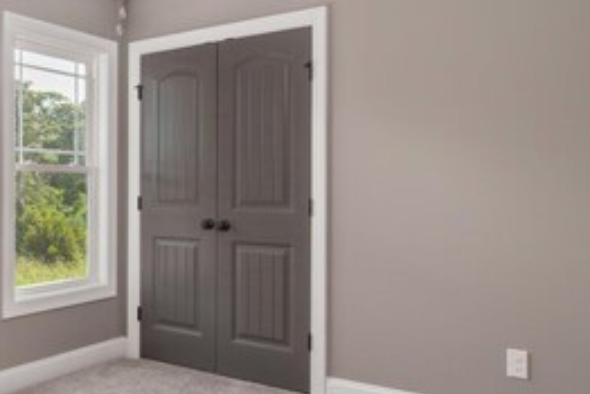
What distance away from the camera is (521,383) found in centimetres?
320

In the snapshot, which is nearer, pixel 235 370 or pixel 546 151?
pixel 546 151

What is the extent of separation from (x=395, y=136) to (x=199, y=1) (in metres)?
1.53

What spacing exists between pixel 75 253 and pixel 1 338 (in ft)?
2.82

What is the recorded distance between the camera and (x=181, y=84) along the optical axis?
13.0ft

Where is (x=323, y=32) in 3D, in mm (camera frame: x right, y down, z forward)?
(119, -913, 3581)

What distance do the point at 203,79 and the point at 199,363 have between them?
179 centimetres

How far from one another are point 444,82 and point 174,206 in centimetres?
176

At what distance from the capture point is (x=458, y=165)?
10.9ft

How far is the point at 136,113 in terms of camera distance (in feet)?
13.5

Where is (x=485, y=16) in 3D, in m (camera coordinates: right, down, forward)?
(0.85, -0.86, 3.25)

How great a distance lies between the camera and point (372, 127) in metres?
3.51

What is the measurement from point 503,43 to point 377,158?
79 cm

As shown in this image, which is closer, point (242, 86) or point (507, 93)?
point (507, 93)

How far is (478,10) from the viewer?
3265mm

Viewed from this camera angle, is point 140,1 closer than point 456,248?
No

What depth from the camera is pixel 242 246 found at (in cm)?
383

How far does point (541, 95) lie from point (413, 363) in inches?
56.1

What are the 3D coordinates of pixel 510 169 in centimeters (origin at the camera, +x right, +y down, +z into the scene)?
(95, -13, 323)

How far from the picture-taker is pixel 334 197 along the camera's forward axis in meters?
3.60

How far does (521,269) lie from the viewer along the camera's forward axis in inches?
126
